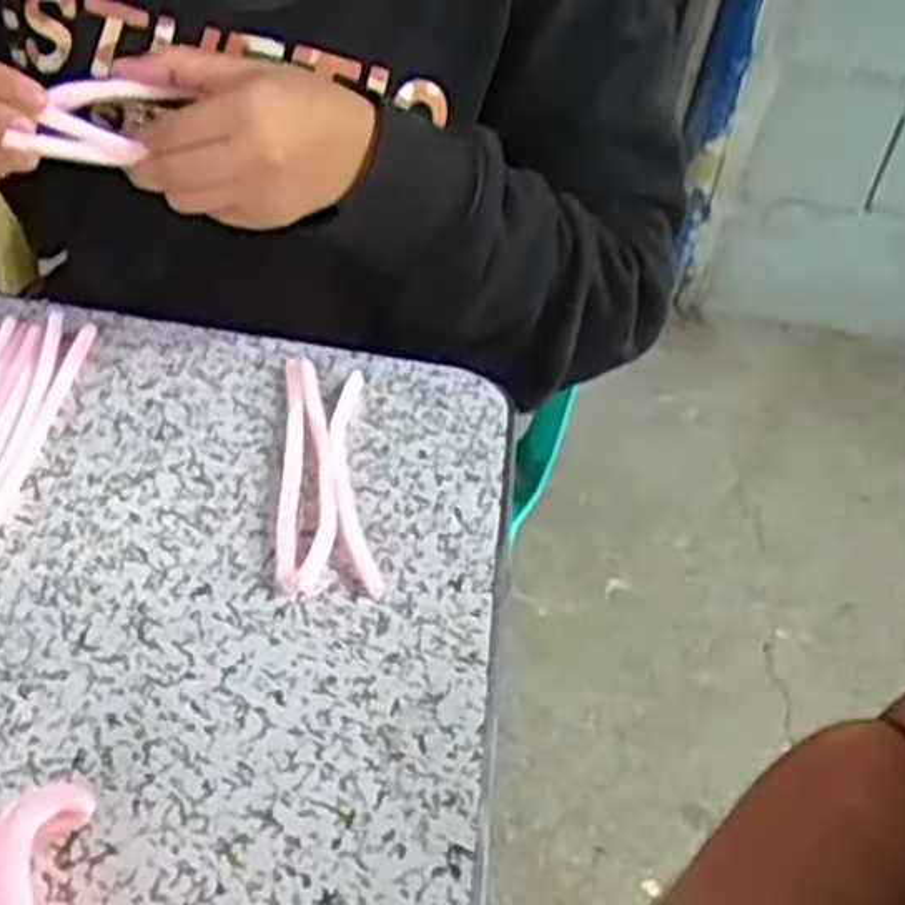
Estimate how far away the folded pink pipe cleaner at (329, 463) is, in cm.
48.4
